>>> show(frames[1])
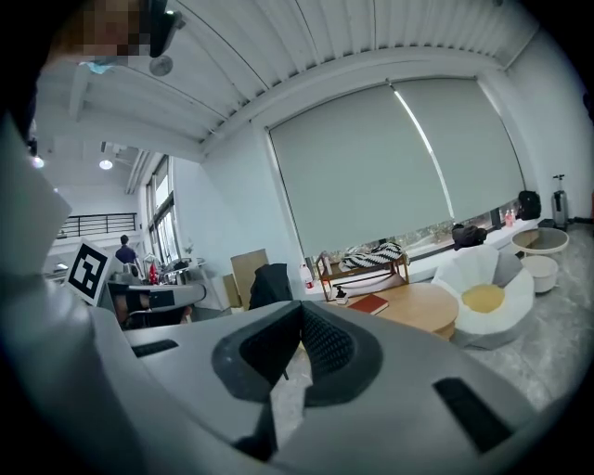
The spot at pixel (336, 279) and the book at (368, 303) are 2.8ft apart.
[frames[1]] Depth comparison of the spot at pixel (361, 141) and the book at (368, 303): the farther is the spot at pixel (361, 141).
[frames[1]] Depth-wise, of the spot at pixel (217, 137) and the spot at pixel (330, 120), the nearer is the spot at pixel (330, 120).
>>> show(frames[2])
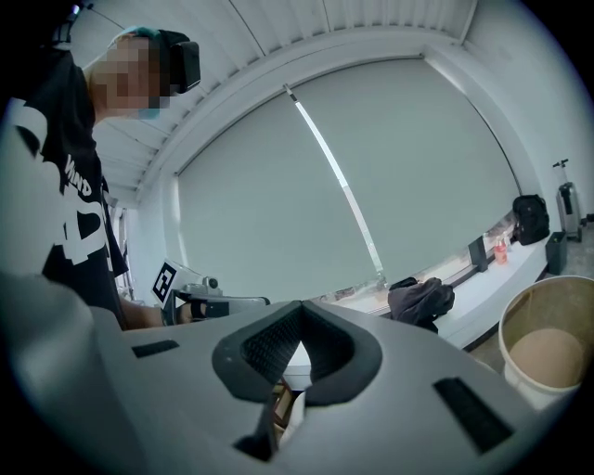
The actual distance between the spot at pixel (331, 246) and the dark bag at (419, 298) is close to 2.0ft.
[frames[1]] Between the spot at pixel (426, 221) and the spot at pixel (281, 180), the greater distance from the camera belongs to the spot at pixel (281, 180).
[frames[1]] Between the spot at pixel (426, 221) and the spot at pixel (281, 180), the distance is 5.6ft.
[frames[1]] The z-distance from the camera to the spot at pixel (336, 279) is 5.4ft.
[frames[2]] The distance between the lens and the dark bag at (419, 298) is 2.0ft.
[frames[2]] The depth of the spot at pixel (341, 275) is 2.7ft.
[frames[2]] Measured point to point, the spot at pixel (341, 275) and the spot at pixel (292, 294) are 1.2ft apart.
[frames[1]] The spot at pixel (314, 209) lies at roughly 5.2ft from the camera.
